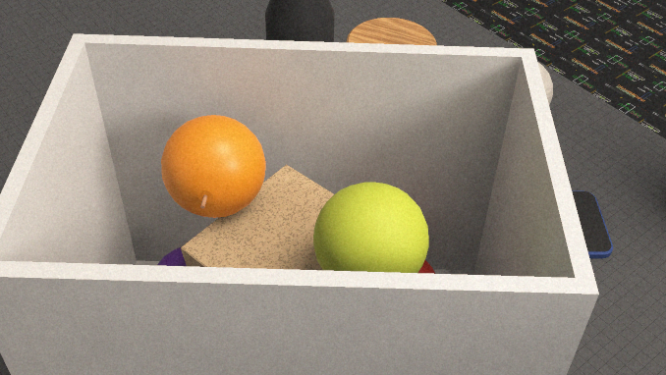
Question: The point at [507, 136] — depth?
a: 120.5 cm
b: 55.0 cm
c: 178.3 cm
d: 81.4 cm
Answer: b

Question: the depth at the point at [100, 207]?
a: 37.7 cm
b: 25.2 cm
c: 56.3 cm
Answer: c

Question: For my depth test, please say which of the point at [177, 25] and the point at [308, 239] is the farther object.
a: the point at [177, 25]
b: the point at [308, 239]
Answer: a

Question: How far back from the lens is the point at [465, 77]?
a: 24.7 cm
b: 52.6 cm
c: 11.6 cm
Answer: b

